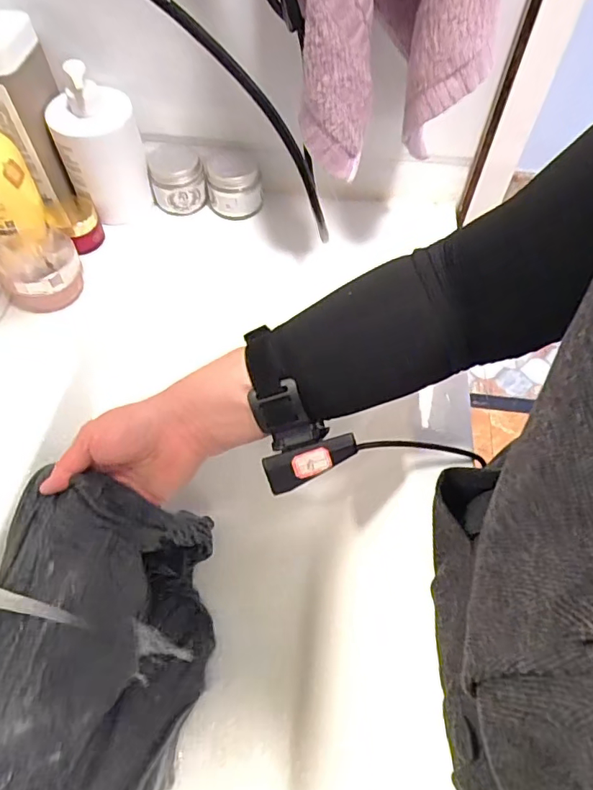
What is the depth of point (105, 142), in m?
0.500
